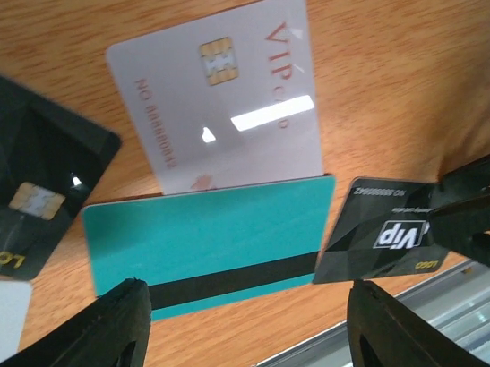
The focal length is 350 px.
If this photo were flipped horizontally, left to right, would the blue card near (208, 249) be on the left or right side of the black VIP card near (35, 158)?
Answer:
Left.
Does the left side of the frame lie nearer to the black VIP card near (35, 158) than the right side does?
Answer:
Yes.
